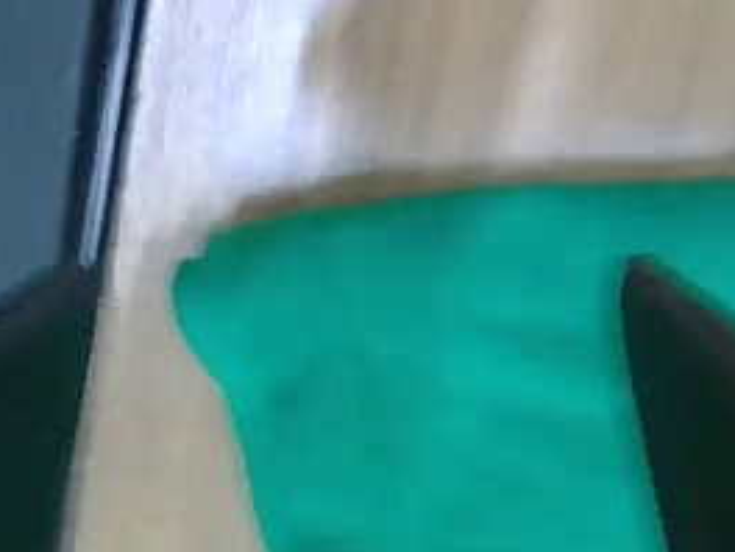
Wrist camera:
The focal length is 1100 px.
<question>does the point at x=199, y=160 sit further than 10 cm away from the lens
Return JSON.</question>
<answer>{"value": true}</answer>
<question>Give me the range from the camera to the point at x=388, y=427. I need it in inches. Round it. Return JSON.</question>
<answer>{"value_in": 9}</answer>
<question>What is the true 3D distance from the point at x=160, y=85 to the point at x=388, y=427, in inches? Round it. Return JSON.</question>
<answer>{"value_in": 3}</answer>
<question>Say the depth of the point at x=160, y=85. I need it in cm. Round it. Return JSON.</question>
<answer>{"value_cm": 20}</answer>
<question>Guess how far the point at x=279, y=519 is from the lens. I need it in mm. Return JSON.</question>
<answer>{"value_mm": 236}</answer>
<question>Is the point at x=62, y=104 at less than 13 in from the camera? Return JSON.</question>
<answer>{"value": true}</answer>
